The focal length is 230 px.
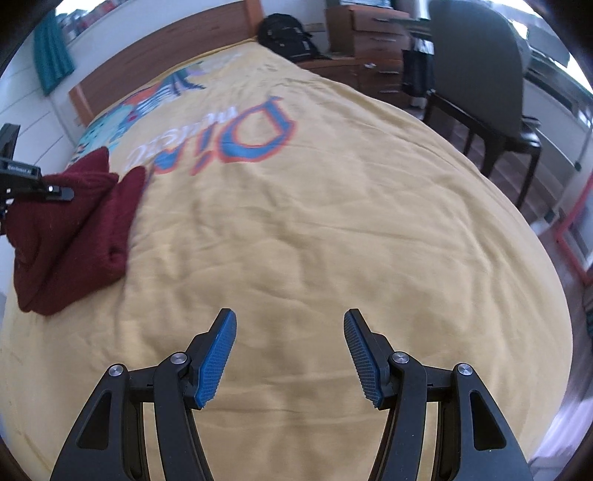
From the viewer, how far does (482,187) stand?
20.2 centimetres

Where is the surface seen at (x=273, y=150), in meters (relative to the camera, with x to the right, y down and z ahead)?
(-0.024, -0.132, 0.276)

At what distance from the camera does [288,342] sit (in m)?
0.149

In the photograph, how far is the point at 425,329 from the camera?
0.133 metres

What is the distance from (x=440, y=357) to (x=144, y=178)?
16.58 inches

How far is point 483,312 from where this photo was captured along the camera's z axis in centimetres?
12.6

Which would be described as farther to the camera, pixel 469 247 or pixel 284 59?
pixel 284 59

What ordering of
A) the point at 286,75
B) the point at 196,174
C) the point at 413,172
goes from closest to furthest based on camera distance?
the point at 413,172, the point at 196,174, the point at 286,75

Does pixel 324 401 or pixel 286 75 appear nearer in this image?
pixel 324 401

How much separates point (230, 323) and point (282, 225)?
11.2 cm

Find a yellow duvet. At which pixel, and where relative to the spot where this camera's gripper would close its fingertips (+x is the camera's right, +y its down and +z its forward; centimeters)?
(333,229), offset (3.3, -5.5, 5.9)

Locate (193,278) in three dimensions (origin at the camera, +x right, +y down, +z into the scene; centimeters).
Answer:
(-8.6, 2.3, 18.5)

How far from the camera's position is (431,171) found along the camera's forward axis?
8.73 inches

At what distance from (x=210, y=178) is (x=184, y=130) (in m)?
0.270

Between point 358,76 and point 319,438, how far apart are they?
1.740 metres

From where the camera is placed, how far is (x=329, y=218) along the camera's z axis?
196 mm

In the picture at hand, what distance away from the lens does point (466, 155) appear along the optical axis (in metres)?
1.007

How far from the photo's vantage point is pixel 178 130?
42.0cm
